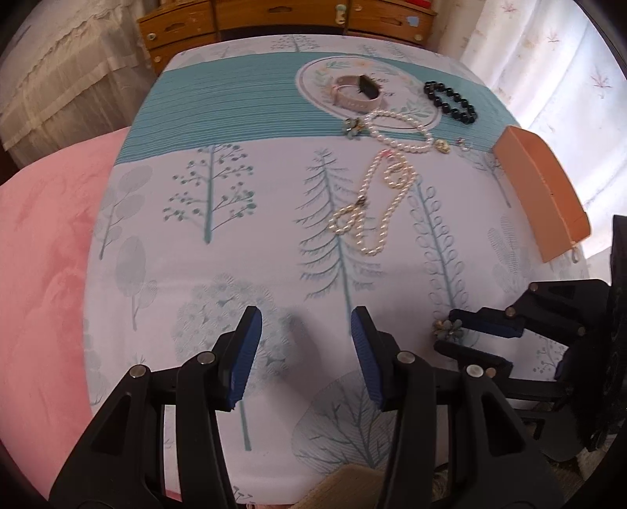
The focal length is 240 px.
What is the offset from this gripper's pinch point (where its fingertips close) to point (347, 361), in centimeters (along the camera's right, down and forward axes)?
(2.8, 4.3, 1.7)

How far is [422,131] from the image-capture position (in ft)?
0.76

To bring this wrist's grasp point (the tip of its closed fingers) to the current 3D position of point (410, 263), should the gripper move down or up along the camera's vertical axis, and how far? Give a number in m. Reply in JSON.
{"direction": "up", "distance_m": 0.021}

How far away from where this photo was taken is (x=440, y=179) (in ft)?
0.68

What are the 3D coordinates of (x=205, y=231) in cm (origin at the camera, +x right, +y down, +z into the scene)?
(-8.0, -1.2, 17.9)

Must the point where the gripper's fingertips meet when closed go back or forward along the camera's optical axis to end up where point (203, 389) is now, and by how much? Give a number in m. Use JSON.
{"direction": "back", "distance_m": 0.068}

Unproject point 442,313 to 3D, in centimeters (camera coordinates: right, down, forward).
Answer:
(10.5, 5.3, 16.0)

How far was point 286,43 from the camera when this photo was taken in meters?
0.32

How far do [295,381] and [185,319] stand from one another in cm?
8.9

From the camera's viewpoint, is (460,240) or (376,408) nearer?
(376,408)

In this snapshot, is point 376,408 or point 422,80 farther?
point 422,80

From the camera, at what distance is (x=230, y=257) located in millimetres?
172

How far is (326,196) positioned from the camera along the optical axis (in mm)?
194

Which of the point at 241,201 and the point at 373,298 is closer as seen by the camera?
the point at 373,298

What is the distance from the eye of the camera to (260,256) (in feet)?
0.57

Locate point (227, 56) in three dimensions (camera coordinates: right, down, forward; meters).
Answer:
(-0.135, -0.325, 0.300)

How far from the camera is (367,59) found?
0.999 feet

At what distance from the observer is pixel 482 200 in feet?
0.67

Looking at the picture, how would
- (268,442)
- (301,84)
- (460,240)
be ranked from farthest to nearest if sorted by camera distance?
(301,84) > (460,240) > (268,442)

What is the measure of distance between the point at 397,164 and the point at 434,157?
0.06 m

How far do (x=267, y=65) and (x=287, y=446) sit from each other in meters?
0.44

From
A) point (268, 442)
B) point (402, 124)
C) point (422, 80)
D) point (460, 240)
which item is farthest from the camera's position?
point (422, 80)

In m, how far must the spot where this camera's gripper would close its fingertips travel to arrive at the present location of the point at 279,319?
0.04

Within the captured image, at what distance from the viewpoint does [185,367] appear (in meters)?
0.07

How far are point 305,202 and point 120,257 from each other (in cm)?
17.2

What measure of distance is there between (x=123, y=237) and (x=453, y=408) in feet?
0.85
